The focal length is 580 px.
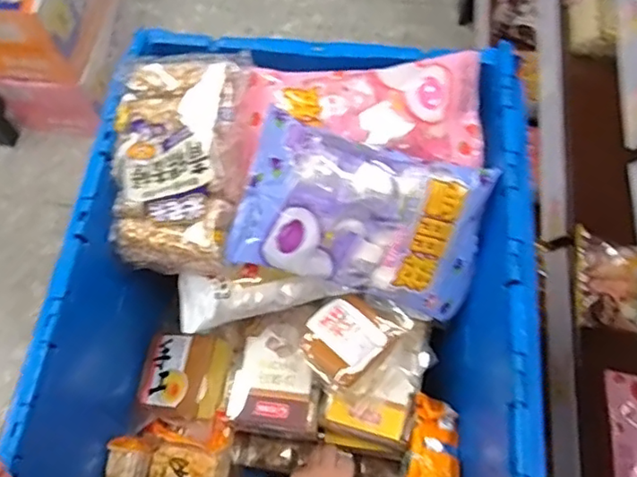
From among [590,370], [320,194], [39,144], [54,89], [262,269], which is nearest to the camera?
[320,194]

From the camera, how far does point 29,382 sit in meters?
0.47

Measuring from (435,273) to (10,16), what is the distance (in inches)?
44.70

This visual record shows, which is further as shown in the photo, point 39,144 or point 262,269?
point 39,144

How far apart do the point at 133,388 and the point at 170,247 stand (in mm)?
193

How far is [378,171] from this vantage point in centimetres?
53.4

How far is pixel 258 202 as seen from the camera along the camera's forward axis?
528mm

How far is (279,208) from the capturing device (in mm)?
521

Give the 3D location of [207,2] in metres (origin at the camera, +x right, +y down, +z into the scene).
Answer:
(-0.356, -0.756, 1.813)

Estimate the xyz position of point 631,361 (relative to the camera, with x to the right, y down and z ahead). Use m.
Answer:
(0.440, 0.173, 0.855)

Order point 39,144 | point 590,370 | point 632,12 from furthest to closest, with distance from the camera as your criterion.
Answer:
1. point 39,144
2. point 590,370
3. point 632,12

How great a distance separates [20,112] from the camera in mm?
1542

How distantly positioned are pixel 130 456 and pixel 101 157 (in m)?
0.31

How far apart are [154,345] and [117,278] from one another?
0.12 metres

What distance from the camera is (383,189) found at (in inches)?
21.12

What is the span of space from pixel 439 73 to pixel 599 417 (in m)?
0.56

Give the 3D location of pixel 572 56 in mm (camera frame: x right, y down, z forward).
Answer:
(464, -335, 1088)

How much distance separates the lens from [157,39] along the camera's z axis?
0.64 metres

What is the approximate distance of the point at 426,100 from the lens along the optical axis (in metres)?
0.57

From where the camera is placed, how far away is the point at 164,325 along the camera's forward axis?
0.68 metres

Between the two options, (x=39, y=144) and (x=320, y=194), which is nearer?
(x=320, y=194)

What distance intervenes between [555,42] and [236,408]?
92.8cm
